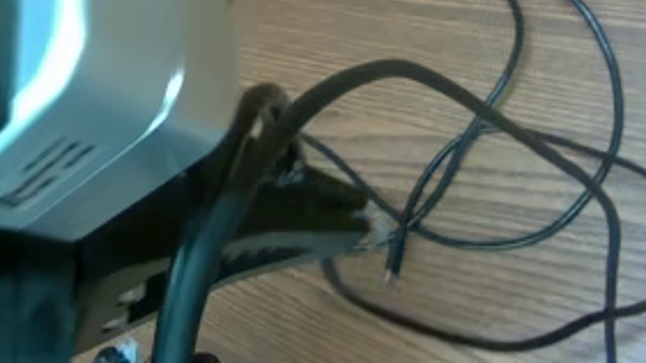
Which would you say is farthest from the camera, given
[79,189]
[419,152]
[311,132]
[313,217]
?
[311,132]

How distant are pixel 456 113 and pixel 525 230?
90 mm

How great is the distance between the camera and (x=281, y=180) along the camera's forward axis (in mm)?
173

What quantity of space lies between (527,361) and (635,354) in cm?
5.6

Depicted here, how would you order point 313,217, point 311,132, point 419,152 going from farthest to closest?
point 311,132
point 419,152
point 313,217

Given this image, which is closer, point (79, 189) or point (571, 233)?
point (79, 189)

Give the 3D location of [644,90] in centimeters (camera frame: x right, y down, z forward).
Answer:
(18.9, -5.6, 48.6)

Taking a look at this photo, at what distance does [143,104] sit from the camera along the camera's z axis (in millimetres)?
89

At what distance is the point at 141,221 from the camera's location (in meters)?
0.141

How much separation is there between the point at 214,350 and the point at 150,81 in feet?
1.629

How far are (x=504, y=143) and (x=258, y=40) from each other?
0.214 metres

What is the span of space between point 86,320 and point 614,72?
1.367 ft

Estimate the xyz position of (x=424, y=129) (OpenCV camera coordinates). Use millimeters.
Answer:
(67, -37, 536)

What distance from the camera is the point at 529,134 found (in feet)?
1.631

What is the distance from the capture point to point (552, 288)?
0.482m

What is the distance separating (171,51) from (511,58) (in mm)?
458

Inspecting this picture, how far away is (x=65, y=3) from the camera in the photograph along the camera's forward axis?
0.081 meters

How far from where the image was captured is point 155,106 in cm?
9.0

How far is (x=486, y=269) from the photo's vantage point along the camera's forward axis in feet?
1.636

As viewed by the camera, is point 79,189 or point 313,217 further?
point 313,217

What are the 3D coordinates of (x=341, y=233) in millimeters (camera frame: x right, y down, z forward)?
(3, 12, 184)

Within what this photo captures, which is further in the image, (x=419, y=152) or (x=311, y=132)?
(x=311, y=132)

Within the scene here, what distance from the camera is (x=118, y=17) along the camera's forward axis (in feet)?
0.276
